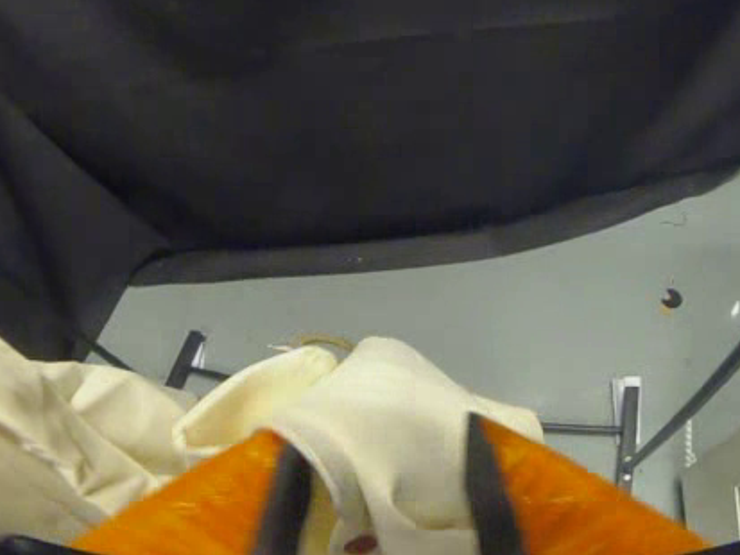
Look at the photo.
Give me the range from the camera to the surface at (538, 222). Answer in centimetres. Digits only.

128

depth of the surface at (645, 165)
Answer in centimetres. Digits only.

111

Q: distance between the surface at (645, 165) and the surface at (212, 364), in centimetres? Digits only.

108

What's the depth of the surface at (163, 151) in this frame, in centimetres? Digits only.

105

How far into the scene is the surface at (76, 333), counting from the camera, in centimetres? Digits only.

136

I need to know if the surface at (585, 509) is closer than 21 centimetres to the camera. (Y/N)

Y

